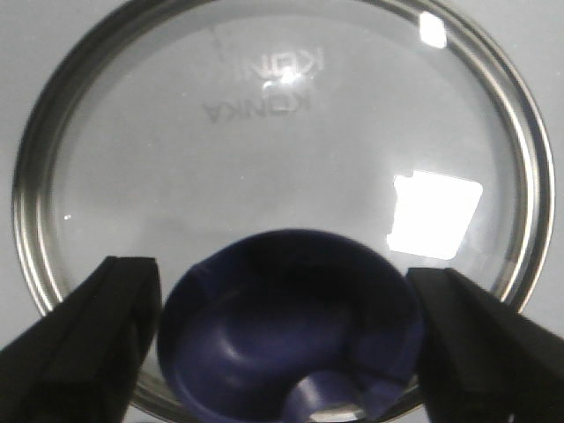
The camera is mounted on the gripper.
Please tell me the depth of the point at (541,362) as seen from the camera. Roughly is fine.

Around 7 centimetres

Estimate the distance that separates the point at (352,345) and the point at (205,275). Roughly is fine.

Around 3 centimetres

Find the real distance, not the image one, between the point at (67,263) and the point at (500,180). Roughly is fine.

Around 15 centimetres

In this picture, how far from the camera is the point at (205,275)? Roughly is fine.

Around 9 centimetres

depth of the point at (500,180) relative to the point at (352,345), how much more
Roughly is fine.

Around 6 centimetres

